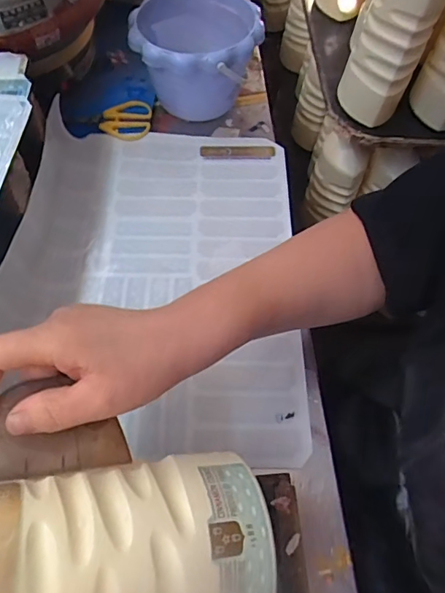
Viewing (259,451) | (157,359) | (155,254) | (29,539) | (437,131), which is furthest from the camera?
(437,131)

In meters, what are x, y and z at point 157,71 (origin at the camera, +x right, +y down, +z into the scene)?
(-0.076, -0.262, 0.545)

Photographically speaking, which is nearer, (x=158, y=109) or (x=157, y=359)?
(x=157, y=359)

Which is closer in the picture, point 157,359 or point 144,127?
point 157,359

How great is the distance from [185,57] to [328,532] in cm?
47.9

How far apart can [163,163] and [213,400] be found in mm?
300

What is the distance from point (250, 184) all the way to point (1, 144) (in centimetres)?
27.7

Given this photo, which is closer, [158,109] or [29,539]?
[29,539]

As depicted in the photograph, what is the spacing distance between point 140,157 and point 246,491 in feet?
1.377

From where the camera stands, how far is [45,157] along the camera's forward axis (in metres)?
0.561

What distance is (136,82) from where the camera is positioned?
66.3cm

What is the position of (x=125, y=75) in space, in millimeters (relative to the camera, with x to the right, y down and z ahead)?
(-140, -317, 668)

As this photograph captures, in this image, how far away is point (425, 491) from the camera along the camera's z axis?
309 millimetres

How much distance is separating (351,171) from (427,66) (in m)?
0.184

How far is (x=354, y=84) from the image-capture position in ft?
1.937

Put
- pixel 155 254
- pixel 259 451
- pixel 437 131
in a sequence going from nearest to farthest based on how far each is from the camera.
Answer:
pixel 259 451, pixel 155 254, pixel 437 131

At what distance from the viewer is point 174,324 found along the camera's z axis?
0.980 feet

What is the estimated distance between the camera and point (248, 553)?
28.1 centimetres

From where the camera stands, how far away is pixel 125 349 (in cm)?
28.2

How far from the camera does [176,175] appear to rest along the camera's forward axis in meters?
0.576

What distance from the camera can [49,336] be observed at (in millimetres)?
275

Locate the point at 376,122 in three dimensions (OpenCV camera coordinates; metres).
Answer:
(0.190, -0.215, 0.585)

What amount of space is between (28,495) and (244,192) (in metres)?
0.400
